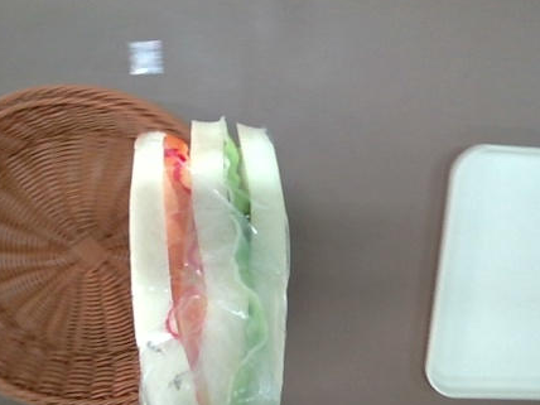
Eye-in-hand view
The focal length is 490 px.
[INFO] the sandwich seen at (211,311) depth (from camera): 113 mm
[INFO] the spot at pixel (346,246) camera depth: 493 mm
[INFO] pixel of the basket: (22,254)
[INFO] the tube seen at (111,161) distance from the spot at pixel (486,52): No tube in view
